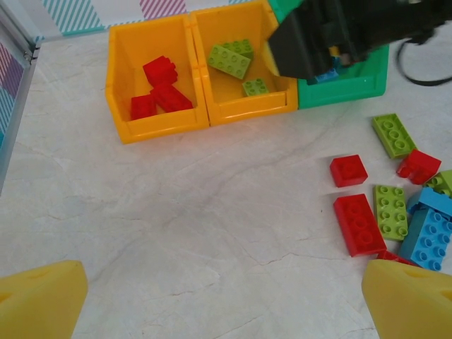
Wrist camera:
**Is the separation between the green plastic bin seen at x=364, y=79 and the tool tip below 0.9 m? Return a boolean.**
true

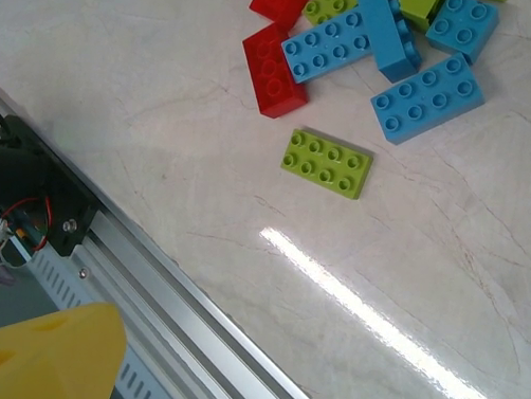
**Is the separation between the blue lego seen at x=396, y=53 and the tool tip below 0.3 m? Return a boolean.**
true

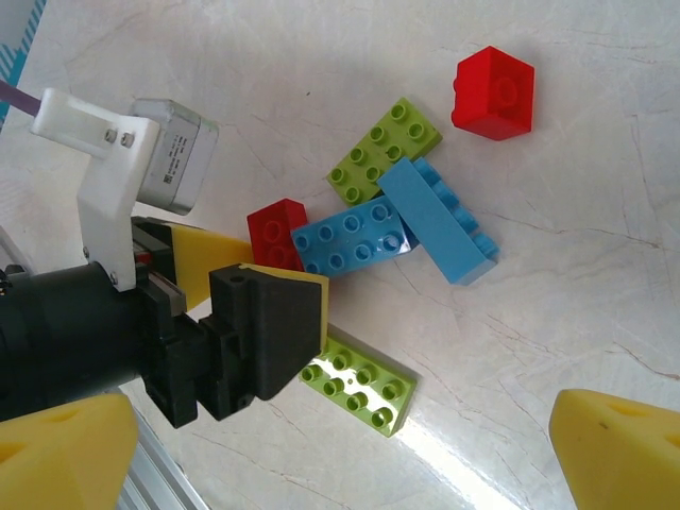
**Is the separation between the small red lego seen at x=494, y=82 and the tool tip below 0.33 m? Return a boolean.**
true

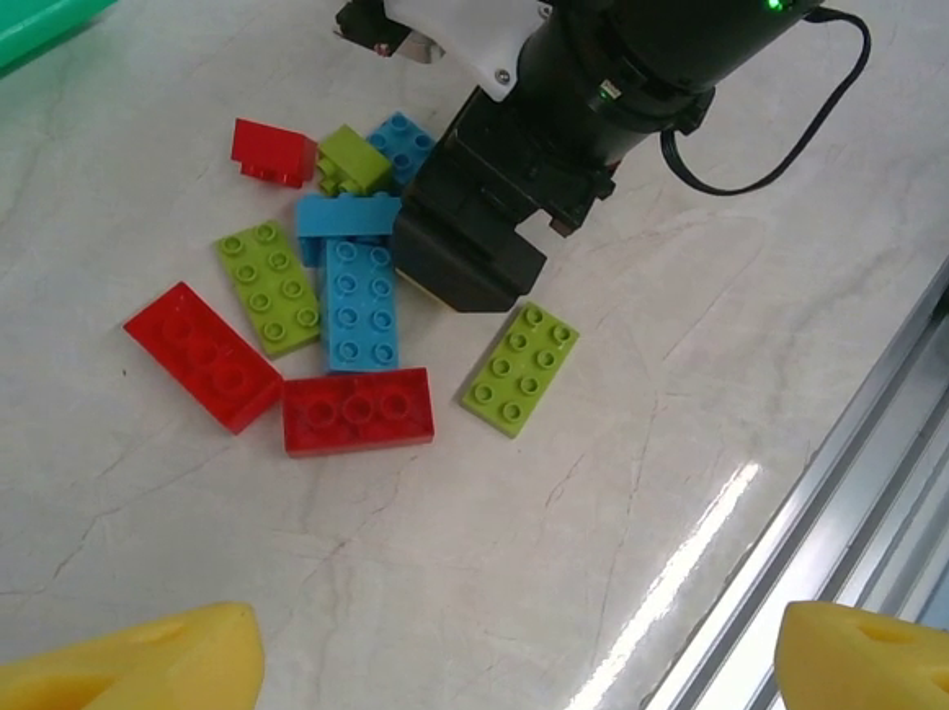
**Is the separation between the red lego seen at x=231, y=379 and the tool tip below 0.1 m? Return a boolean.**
false

